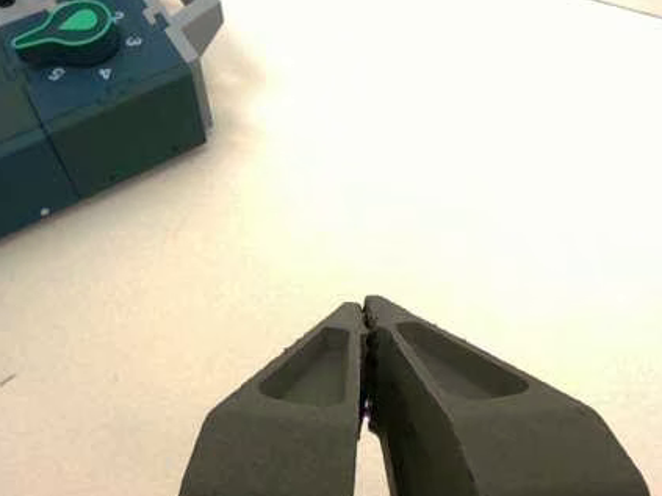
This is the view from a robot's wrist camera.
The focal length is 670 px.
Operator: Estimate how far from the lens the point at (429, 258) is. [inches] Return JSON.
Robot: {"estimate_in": 18.1}
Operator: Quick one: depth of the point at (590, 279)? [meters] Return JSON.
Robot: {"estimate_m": 0.456}
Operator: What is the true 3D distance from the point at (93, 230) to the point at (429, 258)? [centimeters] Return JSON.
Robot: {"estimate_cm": 23.7}
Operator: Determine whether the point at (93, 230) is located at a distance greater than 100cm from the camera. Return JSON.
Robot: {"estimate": false}
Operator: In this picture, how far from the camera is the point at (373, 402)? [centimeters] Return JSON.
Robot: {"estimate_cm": 12.7}
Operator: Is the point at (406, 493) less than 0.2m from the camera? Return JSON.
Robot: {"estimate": true}
